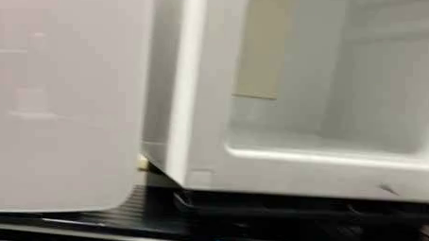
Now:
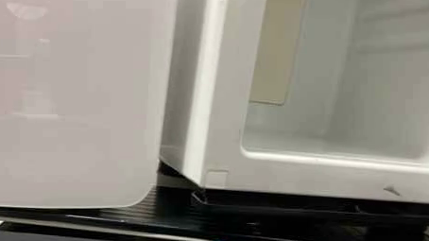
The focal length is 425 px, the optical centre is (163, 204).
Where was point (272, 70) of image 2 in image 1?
[264, 64]
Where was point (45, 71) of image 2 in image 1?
[15, 66]
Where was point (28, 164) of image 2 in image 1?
[0, 166]
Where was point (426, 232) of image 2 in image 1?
[424, 231]
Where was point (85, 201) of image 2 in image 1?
[63, 204]
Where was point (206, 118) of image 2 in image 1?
[189, 115]
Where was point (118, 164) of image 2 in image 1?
[97, 165]
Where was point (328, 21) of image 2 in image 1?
[321, 12]
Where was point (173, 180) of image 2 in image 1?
[159, 179]
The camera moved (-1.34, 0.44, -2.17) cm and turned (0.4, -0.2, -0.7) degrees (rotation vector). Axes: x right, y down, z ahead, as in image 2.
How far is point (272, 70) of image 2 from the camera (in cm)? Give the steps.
In image 1: (264, 64)
Lens distortion: small
Without the rotation = (264, 64) rotated by (-0.4, 0.2, 0.7) degrees = (267, 68)
Parallax in x = 267 - 272 = -5 px, too small to triangulate
Estimated depth ≈ 65.9 cm
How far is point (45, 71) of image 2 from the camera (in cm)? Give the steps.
In image 1: (15, 66)
Lens distortion: small
Without the rotation = (15, 66) rotated by (-0.4, 0.2, 0.7) degrees = (19, 68)
Parallax in x = 19 - 45 = -26 px
Pixels from centre = 19 - 163 = -144 px
Depth = (focal length * move right - pixels from centre * move ahead) / parallax = (425 * (-1.34) - (-144) * (-2.17)) / (-26) = (-569.5 - 312.48) / (-26) = -881.98 / (-26) = 33.9 cm
